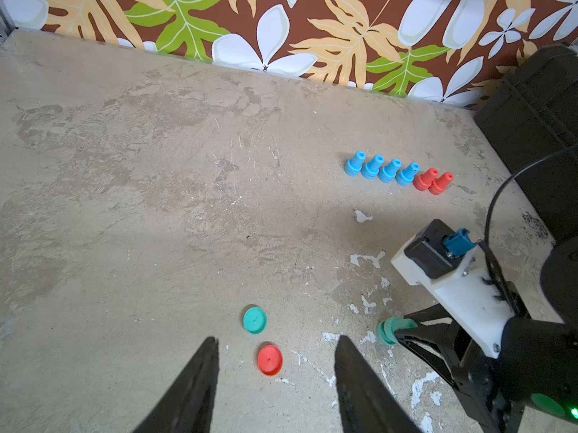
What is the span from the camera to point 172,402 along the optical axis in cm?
6.3

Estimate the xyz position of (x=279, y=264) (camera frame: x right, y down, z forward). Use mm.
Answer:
(-13, 58, 314)

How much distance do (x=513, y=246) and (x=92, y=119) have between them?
0.717m

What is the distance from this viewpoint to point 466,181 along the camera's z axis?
51.0 cm

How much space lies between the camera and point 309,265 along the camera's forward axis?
324 mm

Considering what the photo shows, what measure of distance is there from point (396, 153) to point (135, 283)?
48.3 centimetres

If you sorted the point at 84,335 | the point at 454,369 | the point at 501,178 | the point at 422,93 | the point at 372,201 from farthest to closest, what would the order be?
the point at 422,93 → the point at 501,178 → the point at 372,201 → the point at 84,335 → the point at 454,369

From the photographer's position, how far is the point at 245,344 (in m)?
0.260

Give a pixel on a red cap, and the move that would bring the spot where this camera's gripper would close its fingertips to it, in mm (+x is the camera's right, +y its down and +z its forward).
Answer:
(269,360), offset (-18, 93, 162)

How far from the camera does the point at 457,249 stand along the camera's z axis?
7.21 inches

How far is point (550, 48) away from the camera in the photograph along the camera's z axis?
19.93 inches

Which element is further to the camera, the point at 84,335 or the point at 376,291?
the point at 376,291

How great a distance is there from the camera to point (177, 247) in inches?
11.32

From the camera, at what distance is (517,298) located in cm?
21.3

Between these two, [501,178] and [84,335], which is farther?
[501,178]

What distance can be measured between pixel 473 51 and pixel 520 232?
408mm

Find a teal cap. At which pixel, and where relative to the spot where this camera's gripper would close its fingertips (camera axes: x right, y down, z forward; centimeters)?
[254, 319], offset (-3.5, 5.9, 17.6)

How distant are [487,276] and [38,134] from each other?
0.515m

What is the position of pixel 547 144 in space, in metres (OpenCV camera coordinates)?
(0.510, -0.134, 0.500)

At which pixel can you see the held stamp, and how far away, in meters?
(388, 331), 0.290 meters
